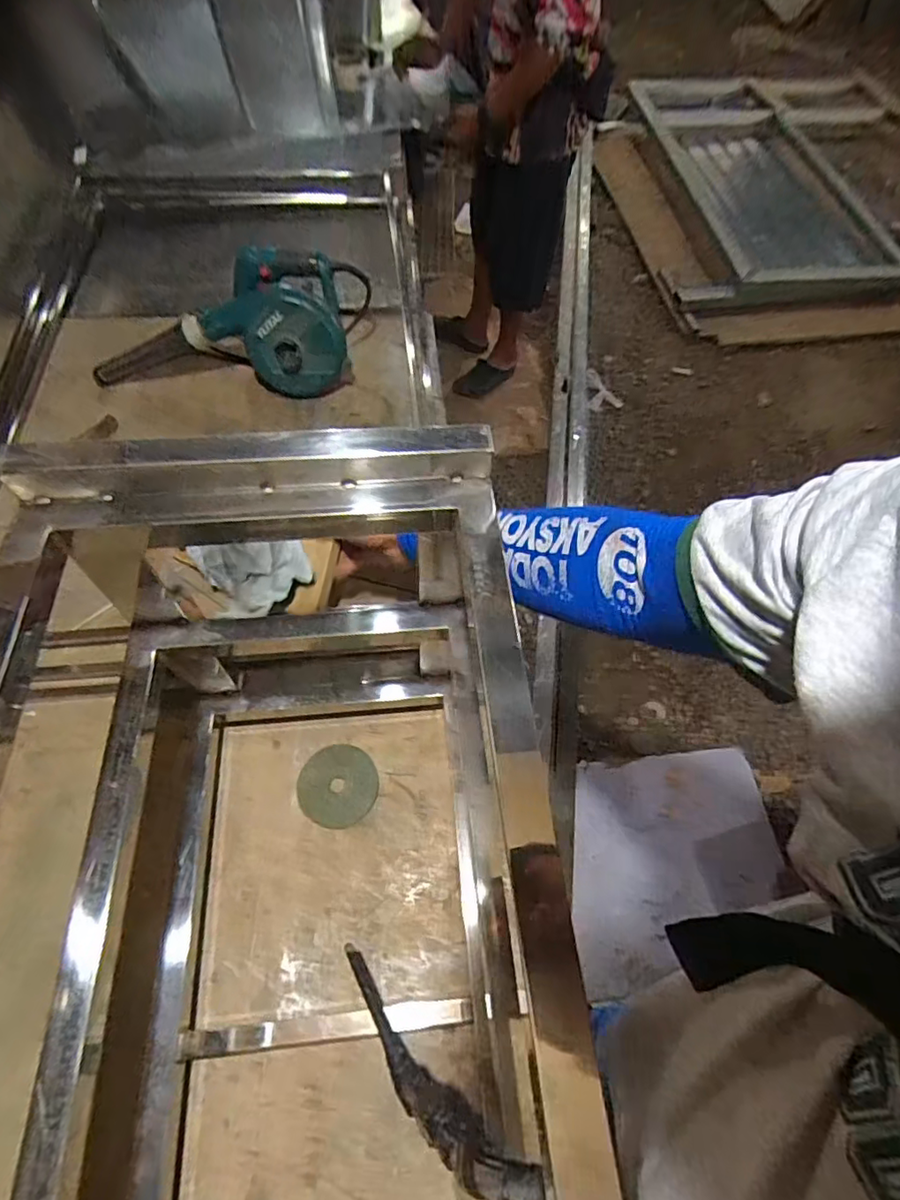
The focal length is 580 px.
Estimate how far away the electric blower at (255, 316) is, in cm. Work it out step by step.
Opposite edges: (95, 367), (342, 383)
Physical size ≈ 36.8 cm
Size in the image = √((342 - 95)² + (383 - 367)²) = 248 px
Distance = focal length · physical size / size in the image = 580 · 36.8 / 248 = 86.1 cm
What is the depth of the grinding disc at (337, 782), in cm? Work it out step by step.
Opposite edges: (337, 743), (337, 830)
Physical size ≈ 9.6 cm
Size in the image = 830 - 743 = 87 px
Distance = focal length · physical size / size in the image = 580 · 9.6 / 87 = 64.0 cm
